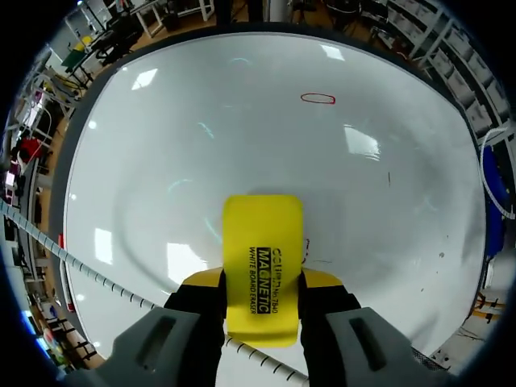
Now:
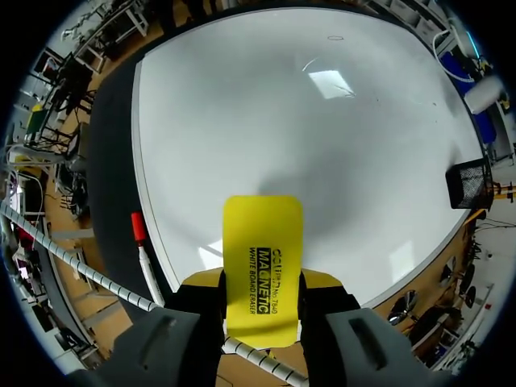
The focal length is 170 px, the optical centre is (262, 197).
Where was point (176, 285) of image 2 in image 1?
[74, 297]
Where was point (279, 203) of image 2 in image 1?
moved
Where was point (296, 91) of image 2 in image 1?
[158, 207]
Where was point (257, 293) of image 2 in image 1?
moved
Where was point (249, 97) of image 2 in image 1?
[120, 192]
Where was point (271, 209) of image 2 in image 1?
moved
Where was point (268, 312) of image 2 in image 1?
moved
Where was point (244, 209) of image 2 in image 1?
moved
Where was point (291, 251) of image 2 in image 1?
moved
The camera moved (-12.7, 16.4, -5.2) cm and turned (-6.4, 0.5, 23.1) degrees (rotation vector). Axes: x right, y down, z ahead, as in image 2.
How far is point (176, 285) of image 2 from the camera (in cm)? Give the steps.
Match in image 1: (74, 297)
Lens distortion: too large to triangulate
Estimated depth: about 17.8 cm
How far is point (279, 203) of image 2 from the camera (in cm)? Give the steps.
Match in image 1: it moved, so can't triangulate
Estimated depth: about 9.9 cm
